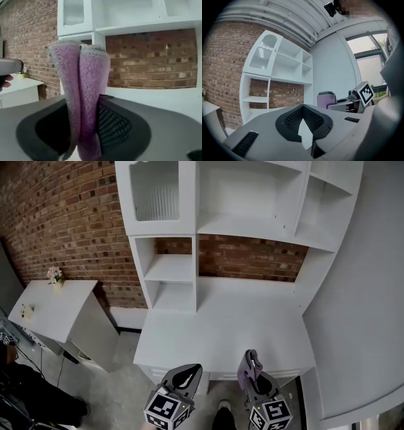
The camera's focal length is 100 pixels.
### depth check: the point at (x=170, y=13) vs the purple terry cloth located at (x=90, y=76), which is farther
the point at (x=170, y=13)

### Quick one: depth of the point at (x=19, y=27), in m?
1.286 m

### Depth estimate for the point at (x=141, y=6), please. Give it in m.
0.620 m

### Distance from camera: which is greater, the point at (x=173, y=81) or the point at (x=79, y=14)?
the point at (x=173, y=81)

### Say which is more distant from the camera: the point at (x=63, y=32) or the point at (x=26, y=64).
the point at (x=26, y=64)

